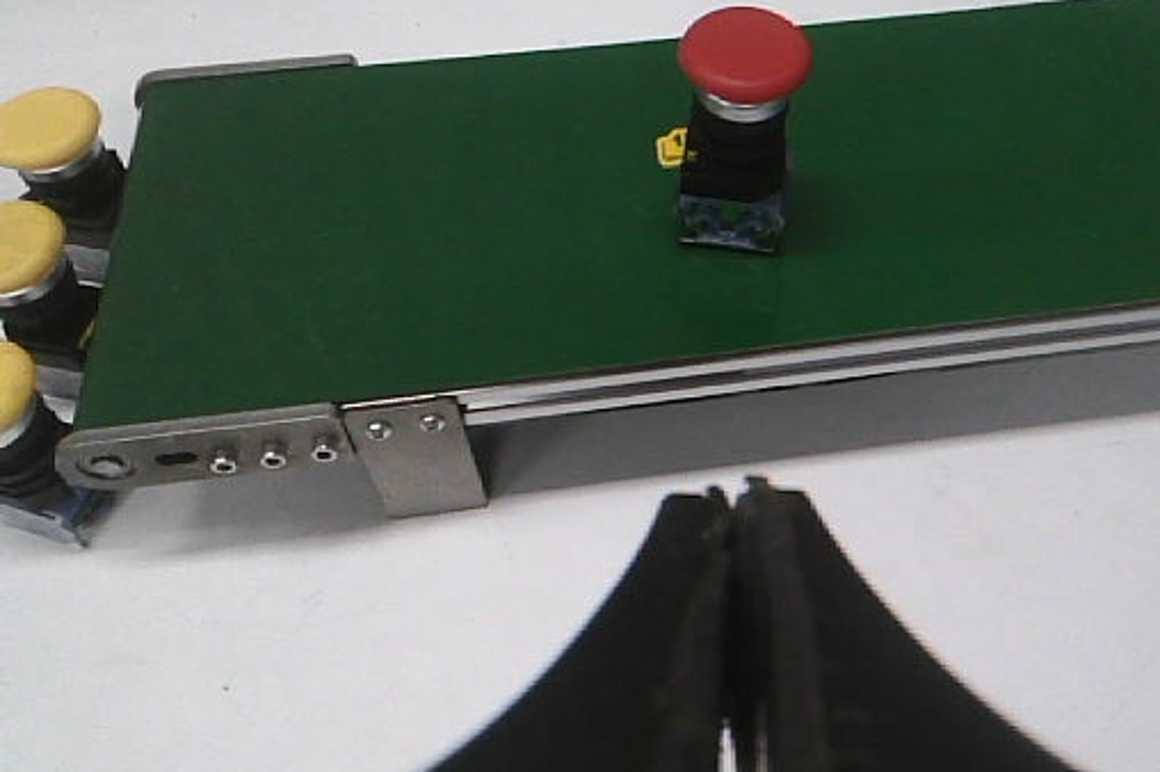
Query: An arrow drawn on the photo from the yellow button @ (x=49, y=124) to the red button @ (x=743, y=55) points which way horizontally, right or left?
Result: right
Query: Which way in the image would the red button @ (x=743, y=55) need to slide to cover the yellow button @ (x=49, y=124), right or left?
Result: left
